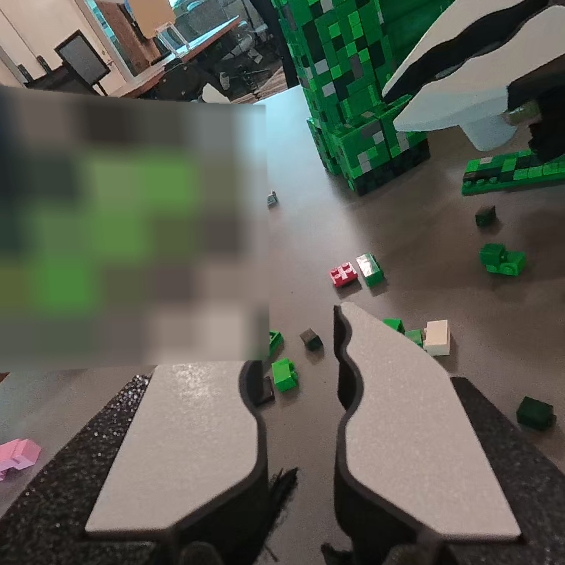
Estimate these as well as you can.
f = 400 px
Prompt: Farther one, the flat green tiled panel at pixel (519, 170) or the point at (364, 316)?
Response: The flat green tiled panel at pixel (519, 170)

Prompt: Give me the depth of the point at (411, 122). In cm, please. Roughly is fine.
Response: Roughly 22 cm

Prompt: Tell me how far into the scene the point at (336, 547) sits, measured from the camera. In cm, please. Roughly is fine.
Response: Roughly 14 cm

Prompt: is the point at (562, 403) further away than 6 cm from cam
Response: Yes

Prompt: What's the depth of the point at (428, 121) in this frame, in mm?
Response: Roughly 220 mm

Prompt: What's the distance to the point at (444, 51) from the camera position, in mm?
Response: Roughly 228 mm

